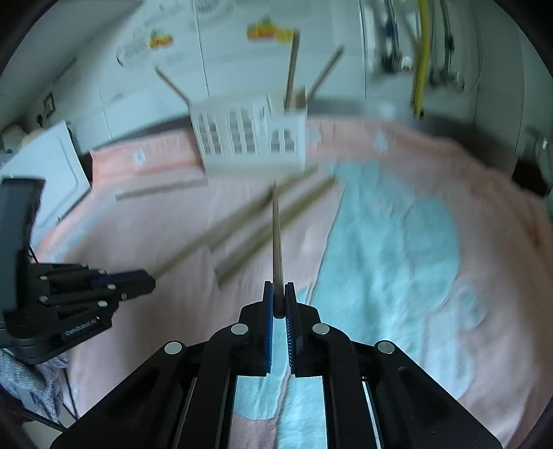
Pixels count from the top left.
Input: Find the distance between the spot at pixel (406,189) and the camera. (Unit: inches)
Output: Approx. 11.5in.
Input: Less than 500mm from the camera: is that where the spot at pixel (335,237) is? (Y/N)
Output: Y.
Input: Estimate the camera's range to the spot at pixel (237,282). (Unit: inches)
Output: Approx. 7.7in.
